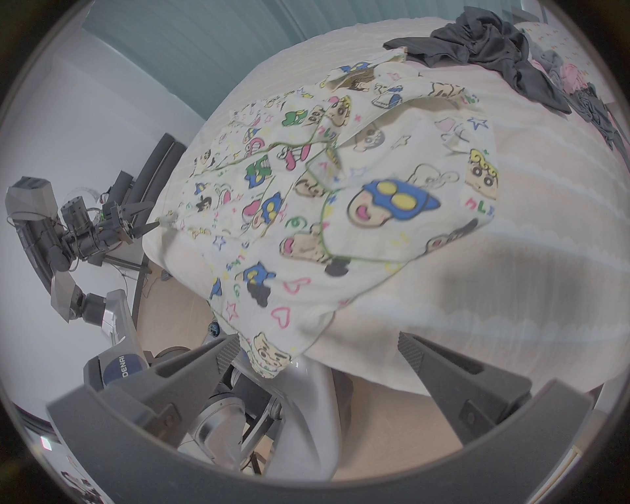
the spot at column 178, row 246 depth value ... 30 centimeters
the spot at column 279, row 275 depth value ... 16 centimeters
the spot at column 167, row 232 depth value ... 36 centimeters
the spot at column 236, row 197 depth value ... 24 centimeters
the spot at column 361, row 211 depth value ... 11 centimeters
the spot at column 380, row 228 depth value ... 11 centimeters
